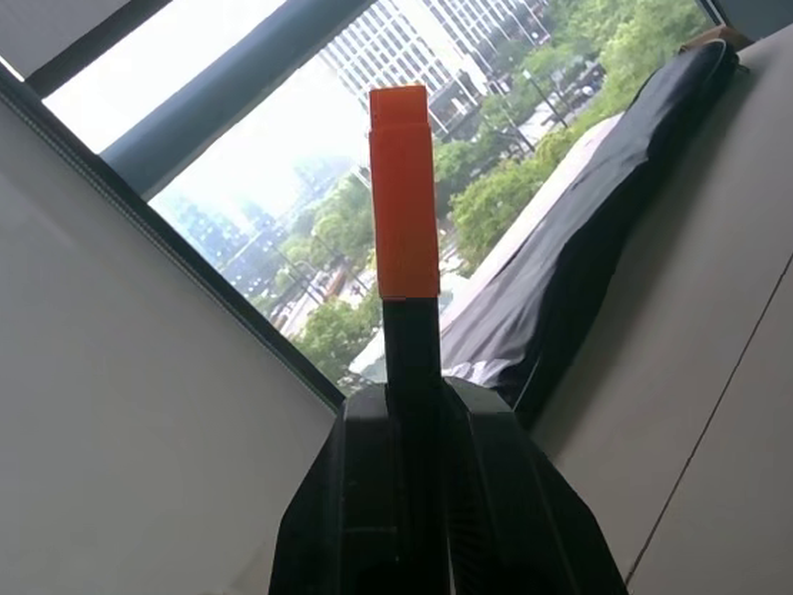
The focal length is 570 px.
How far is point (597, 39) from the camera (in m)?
1.370
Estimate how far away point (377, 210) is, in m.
0.084
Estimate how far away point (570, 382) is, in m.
0.338
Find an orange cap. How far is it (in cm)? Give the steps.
Location: (399, 132)
Opposite edges: (397, 88), (409, 296)
Size in pixels = √((409 − 397)² + (296 − 88)²) = 208 px
True size ≈ 3.2 cm
Distance = focal length × true size / size in pixels = 570 × 3.2 / 208 = 8.8 cm
